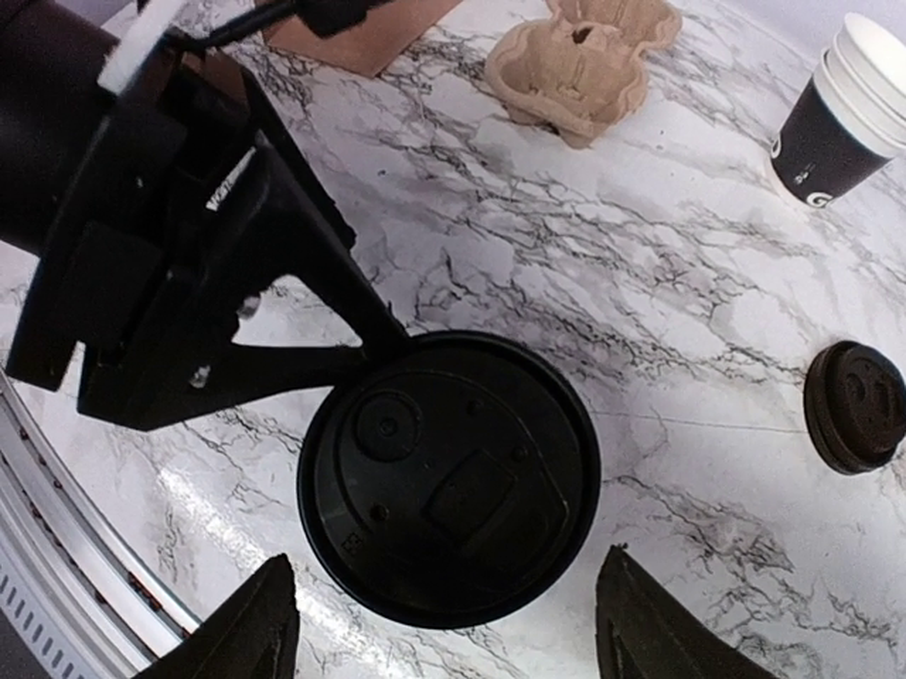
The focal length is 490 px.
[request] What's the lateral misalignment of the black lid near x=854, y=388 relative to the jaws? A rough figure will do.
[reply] Close to 10 in to the right.
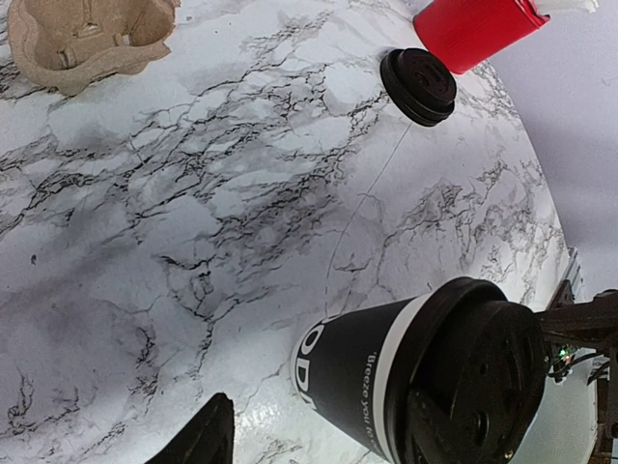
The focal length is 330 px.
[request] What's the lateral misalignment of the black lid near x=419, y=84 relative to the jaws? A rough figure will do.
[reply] Close to 4 in to the right.
